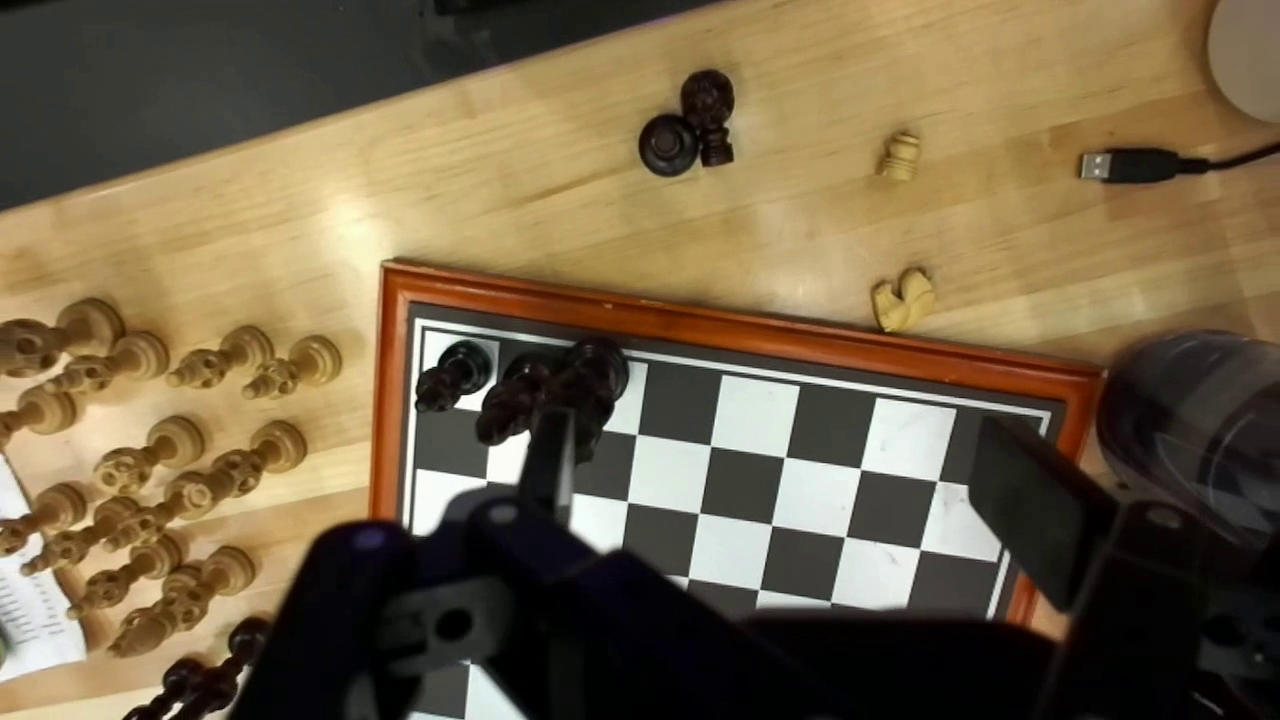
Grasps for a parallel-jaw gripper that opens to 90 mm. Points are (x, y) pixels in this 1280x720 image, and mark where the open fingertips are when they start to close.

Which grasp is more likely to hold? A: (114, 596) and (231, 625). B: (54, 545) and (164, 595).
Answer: A

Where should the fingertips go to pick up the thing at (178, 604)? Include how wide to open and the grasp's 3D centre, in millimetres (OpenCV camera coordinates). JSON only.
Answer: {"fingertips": [[149, 581], [169, 645]], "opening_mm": 40, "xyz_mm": [-267, 141, 407]}

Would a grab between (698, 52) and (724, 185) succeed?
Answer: Yes

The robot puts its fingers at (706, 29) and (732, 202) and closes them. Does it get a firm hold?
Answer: Yes

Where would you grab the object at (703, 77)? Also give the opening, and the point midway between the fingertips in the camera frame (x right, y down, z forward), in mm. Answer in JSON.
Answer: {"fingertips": [[684, 48], [707, 196]], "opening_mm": 73, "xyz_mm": [28, -119, 369]}

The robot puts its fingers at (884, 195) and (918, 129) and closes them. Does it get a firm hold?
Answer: Yes

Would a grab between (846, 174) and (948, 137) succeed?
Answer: Yes

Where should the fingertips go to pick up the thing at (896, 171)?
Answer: [[861, 156], [934, 161]]

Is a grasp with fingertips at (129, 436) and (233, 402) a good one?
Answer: No

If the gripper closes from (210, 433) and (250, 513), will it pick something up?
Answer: Yes

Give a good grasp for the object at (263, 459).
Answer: [[201, 456], [275, 488]]

